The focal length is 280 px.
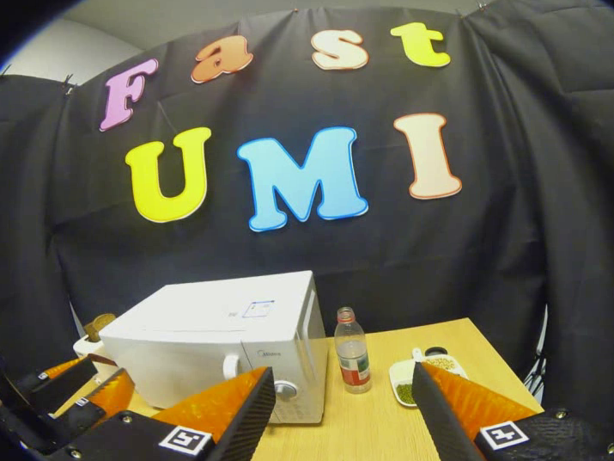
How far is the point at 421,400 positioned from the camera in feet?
0.35

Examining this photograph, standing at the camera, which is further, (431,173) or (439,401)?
(431,173)

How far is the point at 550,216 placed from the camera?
518 millimetres

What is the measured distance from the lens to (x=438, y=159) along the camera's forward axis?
719 millimetres

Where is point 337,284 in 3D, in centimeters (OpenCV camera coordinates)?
(8.6, 17.7, 78.4)

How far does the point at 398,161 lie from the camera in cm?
74.3

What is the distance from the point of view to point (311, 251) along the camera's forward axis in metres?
0.79

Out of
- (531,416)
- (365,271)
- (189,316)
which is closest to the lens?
(531,416)

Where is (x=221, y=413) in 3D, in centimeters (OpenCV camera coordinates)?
(-3.9, 8.3, 8.6)

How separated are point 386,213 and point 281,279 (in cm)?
36.7

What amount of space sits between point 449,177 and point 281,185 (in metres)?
0.49

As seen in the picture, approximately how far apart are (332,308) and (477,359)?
0.45m

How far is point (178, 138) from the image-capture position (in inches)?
31.60

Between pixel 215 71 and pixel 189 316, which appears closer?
pixel 189 316

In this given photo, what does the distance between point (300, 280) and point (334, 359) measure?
0.832 ft

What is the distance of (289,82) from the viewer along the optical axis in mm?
769

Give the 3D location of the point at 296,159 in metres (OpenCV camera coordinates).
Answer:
(-0.034, -0.235, 0.780)

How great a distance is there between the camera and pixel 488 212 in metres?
0.68

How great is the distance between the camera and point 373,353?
0.60 m

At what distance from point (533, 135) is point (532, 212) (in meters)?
0.26

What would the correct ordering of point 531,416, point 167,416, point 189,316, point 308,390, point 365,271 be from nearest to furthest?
1. point 531,416
2. point 167,416
3. point 308,390
4. point 189,316
5. point 365,271

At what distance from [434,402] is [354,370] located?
426 mm
